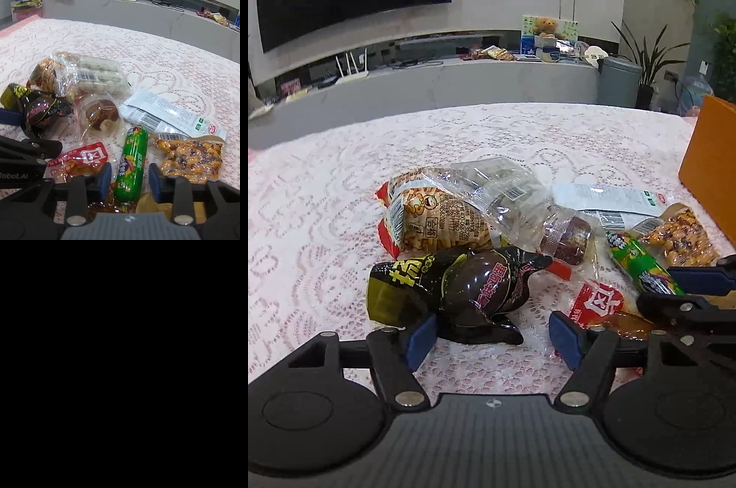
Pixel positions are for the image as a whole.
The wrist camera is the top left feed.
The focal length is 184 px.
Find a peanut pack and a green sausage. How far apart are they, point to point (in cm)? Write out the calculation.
Peanut pack: pixel (189, 157), depth ~ 16.5 cm
Green sausage: pixel (132, 160), depth ~ 15.9 cm
Offset in the image plane ~ 5.4 cm
Depth offset = 16.5 - 15.9 = 0.6 cm
Straight-line distance = sqrt(offset in the image plane**2 + depth offset**2) = sqrt(5.4**2 + 0.6**2) = 5.4 cm
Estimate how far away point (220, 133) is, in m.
0.216
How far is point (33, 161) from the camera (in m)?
0.106
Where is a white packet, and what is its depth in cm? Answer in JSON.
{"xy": [170, 116], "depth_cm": 21.8}
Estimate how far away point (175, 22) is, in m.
1.352
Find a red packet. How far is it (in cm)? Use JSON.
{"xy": [82, 157], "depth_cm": 17.5}
